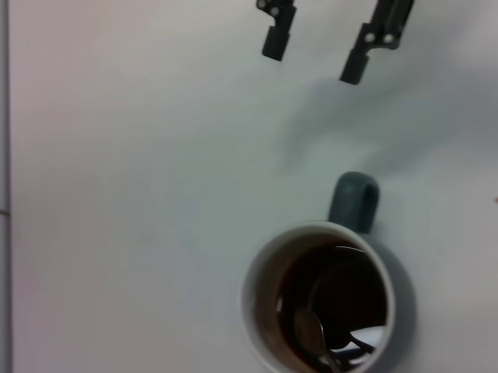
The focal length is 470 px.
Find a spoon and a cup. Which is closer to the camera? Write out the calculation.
Spoon: at (308, 328), depth: about 26.7 cm
Cup: at (355, 200), depth: about 23.0 cm
Comparison: 23.0 < 26.7
Closer to the camera: cup
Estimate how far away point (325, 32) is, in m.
0.315
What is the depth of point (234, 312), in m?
0.311
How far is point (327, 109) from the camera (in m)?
0.303
